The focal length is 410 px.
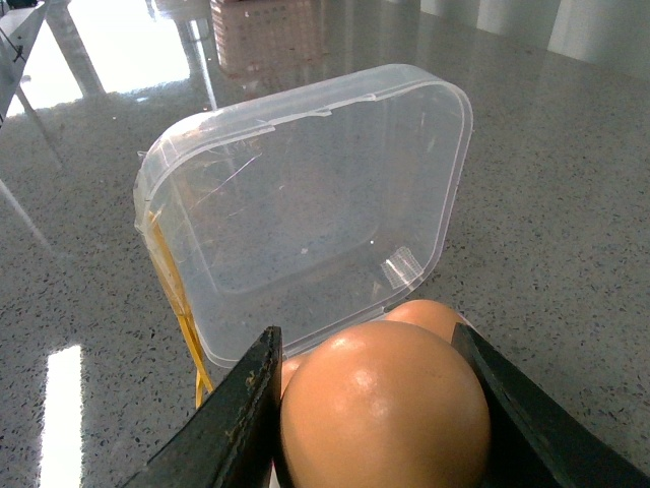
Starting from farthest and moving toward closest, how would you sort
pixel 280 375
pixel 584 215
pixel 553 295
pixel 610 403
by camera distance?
pixel 584 215 → pixel 553 295 → pixel 610 403 → pixel 280 375

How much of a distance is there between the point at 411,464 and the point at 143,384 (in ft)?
0.580

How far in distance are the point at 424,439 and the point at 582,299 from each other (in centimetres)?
19.9

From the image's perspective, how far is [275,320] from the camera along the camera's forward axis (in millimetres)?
221

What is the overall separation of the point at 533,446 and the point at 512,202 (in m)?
0.260

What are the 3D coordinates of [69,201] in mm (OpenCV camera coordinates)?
(-218, -40, 342)

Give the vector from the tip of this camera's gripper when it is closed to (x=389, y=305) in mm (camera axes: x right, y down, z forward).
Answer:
(28, 9, 128)

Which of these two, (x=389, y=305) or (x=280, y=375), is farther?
(x=389, y=305)

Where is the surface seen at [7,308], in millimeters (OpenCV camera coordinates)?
(-200, 37, 252)

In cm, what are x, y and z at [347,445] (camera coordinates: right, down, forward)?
(0.4, 3.3, 6.8)

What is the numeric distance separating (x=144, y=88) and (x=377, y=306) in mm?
484

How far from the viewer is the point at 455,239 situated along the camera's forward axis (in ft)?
0.876

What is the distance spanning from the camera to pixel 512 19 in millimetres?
568

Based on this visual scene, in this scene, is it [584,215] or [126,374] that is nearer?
[126,374]

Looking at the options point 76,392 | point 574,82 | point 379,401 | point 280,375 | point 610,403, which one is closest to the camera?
point 379,401

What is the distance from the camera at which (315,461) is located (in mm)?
70

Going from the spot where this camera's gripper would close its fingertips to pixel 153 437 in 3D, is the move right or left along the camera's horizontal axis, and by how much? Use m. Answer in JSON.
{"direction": "left", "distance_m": 0.086}

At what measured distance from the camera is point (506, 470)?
6.9cm

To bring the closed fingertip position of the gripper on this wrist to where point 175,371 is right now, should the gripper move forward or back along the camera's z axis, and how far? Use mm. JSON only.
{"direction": "forward", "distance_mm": 107}

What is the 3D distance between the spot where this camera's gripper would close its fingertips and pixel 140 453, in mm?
136

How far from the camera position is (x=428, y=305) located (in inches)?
5.91

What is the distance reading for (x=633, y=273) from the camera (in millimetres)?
232

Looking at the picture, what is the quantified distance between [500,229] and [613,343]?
9.7 centimetres

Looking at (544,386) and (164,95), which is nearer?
(544,386)

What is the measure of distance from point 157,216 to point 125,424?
0.437 feet

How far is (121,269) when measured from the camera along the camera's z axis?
0.887 ft

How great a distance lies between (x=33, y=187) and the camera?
1.205 feet
